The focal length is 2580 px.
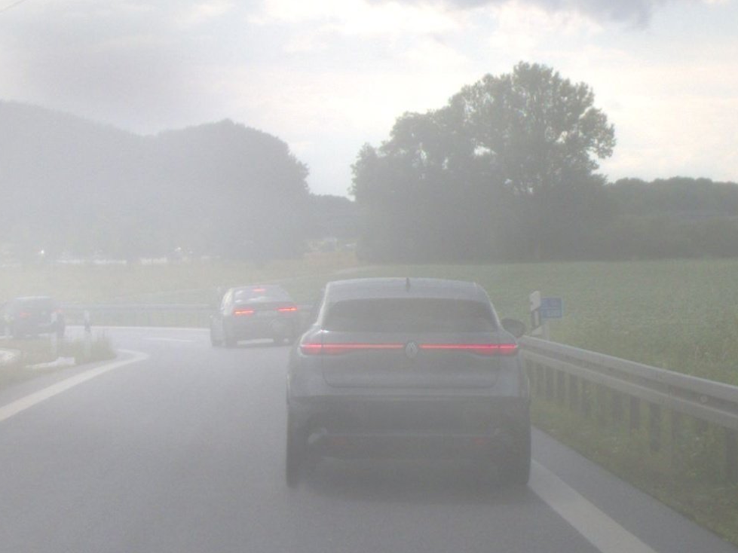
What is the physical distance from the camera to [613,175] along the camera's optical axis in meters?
39.9

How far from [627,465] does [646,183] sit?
19.2 m

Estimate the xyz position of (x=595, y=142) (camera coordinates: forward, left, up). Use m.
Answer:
(39.77, -3.49, 2.04)

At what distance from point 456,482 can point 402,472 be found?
37cm

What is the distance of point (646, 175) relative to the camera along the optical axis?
130ft

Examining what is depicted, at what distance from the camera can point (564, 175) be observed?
39881mm

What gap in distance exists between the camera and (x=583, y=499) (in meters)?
17.5

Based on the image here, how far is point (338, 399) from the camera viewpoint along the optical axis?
683 inches

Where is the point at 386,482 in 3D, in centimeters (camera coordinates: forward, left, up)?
(1730, -12, -137)

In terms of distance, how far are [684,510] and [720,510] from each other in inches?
10.7

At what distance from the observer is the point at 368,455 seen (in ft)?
56.7

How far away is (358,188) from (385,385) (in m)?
1.33

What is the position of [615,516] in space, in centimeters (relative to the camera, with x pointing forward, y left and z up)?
(1673, -160, -155)

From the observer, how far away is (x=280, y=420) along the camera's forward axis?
17268 mm

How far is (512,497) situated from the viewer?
17300 mm

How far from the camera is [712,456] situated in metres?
19.7
